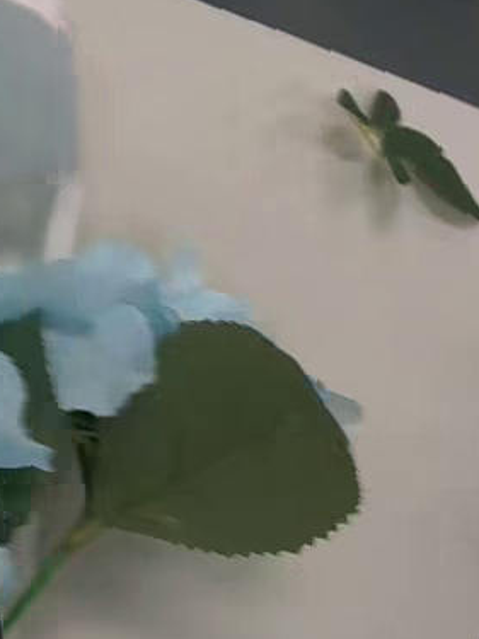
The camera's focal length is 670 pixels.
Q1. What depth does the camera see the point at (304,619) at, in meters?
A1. I'd estimate 0.325 meters.

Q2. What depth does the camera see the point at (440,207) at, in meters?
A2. I'd estimate 0.478 meters.

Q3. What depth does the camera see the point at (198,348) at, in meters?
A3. I'd estimate 0.209 meters.

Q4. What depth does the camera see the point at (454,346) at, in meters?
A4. I'd estimate 0.435 meters.

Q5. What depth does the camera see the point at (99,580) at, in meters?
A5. I'd estimate 0.290 meters.

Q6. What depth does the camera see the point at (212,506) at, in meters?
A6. I'd estimate 0.230 meters.

